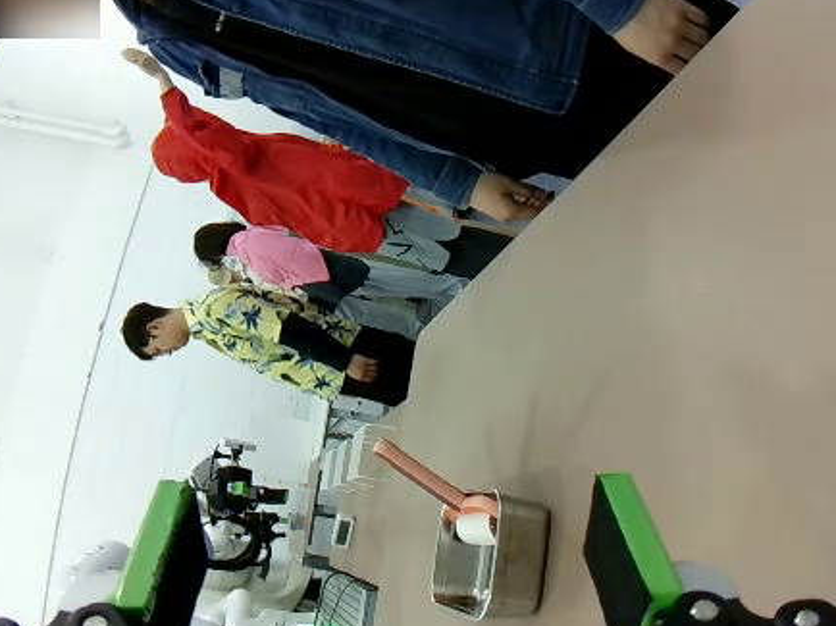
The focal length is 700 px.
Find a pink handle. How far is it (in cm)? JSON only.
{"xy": [440, 490], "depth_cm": 67.9}
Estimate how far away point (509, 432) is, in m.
0.788
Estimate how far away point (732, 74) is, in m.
0.487
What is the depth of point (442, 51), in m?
0.722
